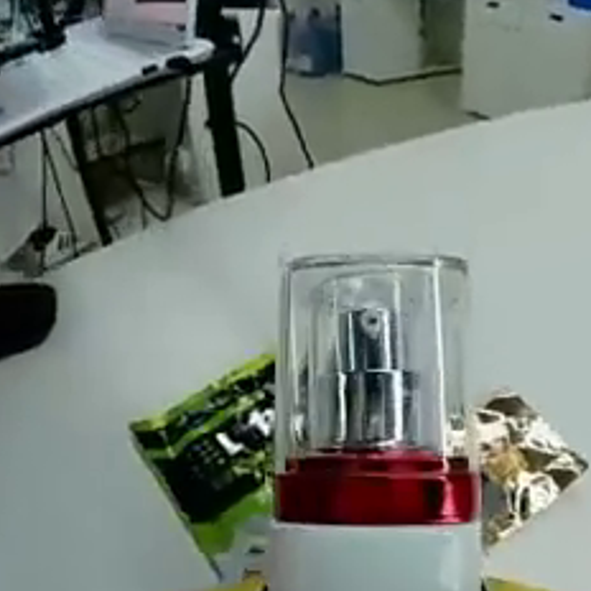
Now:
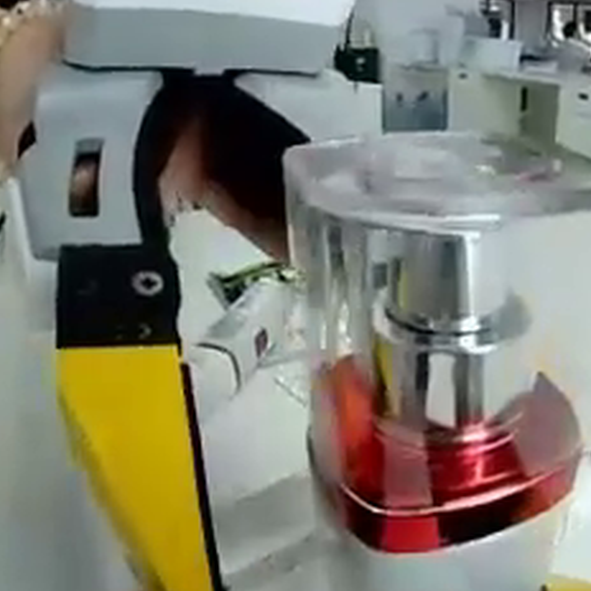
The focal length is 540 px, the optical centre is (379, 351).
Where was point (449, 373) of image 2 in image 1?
moved
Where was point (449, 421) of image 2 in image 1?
moved
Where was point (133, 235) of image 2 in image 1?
moved
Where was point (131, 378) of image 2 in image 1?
moved
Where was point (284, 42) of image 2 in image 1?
out of view
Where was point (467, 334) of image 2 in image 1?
moved
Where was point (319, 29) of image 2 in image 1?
out of view
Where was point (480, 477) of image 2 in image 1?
moved
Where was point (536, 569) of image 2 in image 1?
moved
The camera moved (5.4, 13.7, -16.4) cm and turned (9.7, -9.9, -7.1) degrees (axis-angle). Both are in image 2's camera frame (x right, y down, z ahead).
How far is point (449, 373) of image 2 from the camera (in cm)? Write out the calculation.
Match in image 1: it moved, so can't triangulate
Estimated depth ≈ 6.3 cm
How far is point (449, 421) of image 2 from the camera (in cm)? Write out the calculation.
Match in image 1: it moved, so can't triangulate
Estimated depth ≈ 6.6 cm
